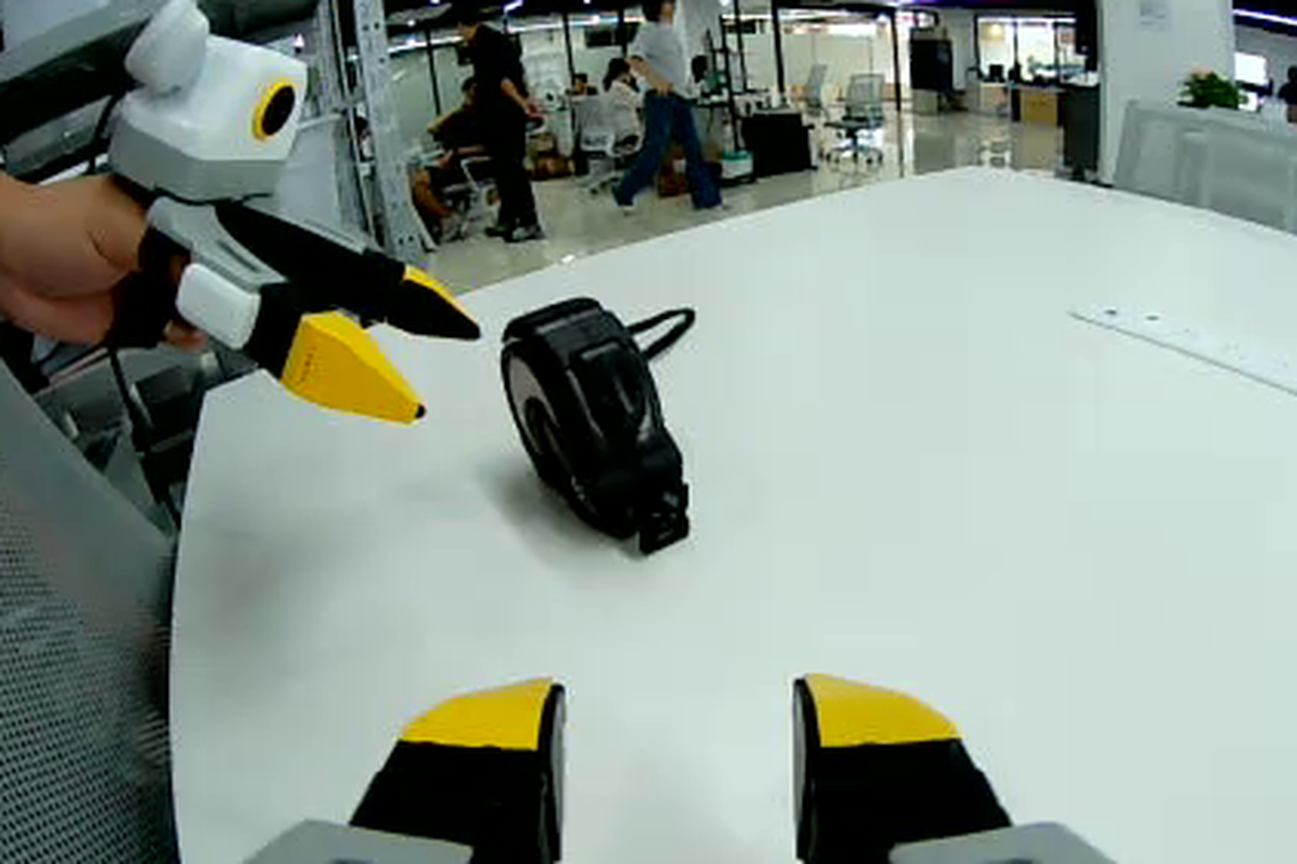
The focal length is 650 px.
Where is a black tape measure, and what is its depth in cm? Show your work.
Location: (582, 385)
Edge pixels: (592, 522), (598, 301)
Apparent size = sqrt((598 - 592)^2 + (522 - 301)^2) = 221 px
True size ≈ 8.9 cm
Depth = focal length * true size / apparent size = 650 * 8.9 / 221 = 26.2 cm
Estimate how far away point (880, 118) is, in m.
4.945
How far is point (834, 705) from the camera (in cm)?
8.9
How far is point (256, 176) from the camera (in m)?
0.227
